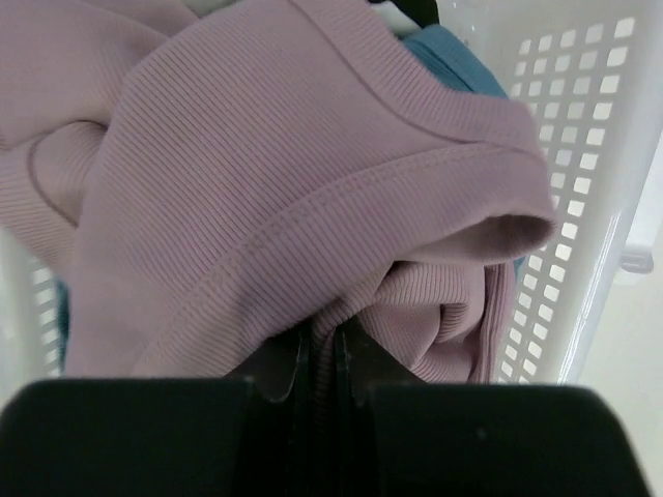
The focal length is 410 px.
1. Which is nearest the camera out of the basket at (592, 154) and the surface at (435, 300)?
The surface at (435, 300)
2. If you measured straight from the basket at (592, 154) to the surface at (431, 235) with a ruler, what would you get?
Approx. 10.9 cm
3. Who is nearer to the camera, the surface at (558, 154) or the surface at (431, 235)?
The surface at (431, 235)
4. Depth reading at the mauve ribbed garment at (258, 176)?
Approx. 11.6 cm
